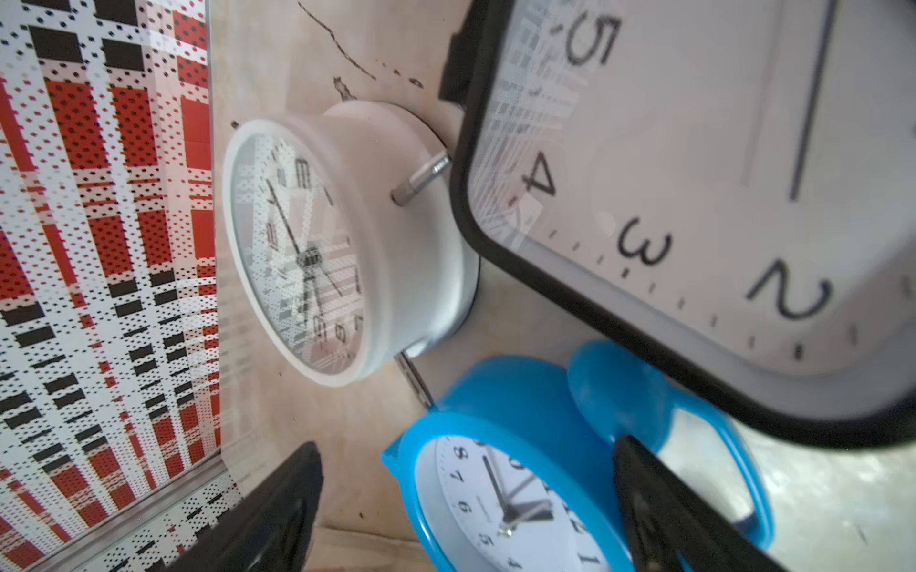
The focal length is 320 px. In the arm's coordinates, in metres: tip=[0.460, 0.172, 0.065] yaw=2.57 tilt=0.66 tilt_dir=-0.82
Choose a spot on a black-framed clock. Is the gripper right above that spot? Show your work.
Black-framed clock: pixel (693, 198)
Where the gripper would land: (487, 436)
Error right in the picture: about 0.042 m
Error up in the picture: about 0.072 m
Picture right, in the arm's axes = (cos(yaw), sin(yaw)) = (cos(2.57), sin(2.57)) = (-0.841, 0.541)
Picture up, in the arm's axes = (-sin(yaw), cos(yaw)) = (-0.541, -0.841)
Move = error right * picture right + error up * picture up = 0.042 * (-0.841, 0.541) + 0.072 * (-0.541, -0.841) = (-0.074, -0.038) m
Target = tip + move = (0.460, 0.172) + (-0.074, -0.038) = (0.386, 0.134) m
Distance to move = sqrt((-0.074)^2 + (-0.038)^2) = 0.083 m
Lined up (within 0.02 m)? 0.083 >= 0.02, so no
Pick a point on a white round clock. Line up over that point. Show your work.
White round clock: pixel (317, 247)
Where the gripper would land: (487, 436)
Error right in the picture: about -0.083 m
Error up in the picture: about 0.049 m
Picture right, in the arm's axes = (cos(yaw), sin(yaw)) = (cos(2.57), sin(2.57)) = (-0.841, 0.541)
Picture up, in the arm's axes = (-sin(yaw), cos(yaw)) = (-0.541, -0.841)
Move = error right * picture right + error up * picture up = -0.083 * (-0.841, 0.541) + 0.049 * (-0.541, -0.841) = (0.043, -0.086) m
Target = tip + move = (0.460, 0.172) + (0.043, -0.086) = (0.503, 0.086) m
Distance to move = sqrt(0.043^2 + (-0.086)^2) = 0.096 m
Lined up before the move (within 0.02 m)? 0.096 >= 0.02, so no
